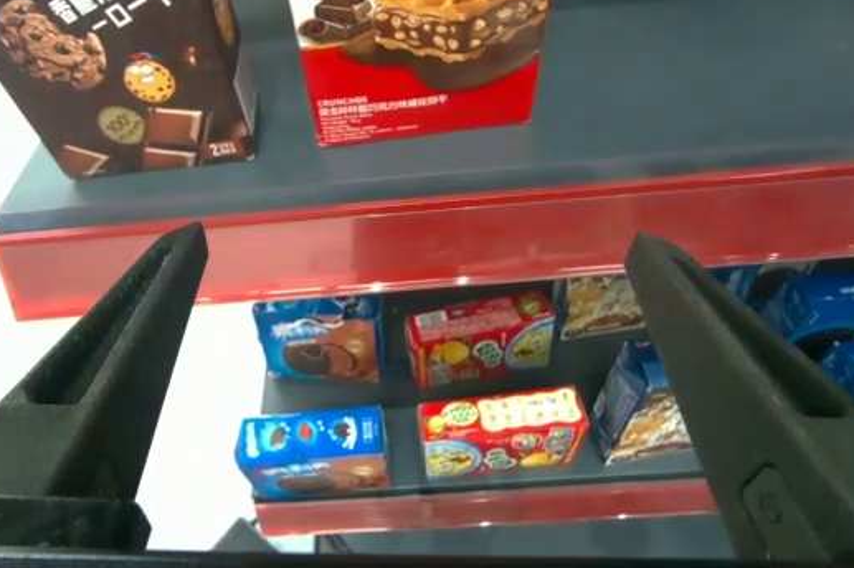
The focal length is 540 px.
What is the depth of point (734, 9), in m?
0.335
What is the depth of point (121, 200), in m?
0.270
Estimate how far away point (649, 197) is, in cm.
24.1
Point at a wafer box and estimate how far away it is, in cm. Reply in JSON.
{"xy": [418, 40], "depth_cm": 24.3}
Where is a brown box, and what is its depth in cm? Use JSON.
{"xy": [111, 47], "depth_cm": 24.6}
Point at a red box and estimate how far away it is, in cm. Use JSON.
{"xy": [499, 433], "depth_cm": 50.6}
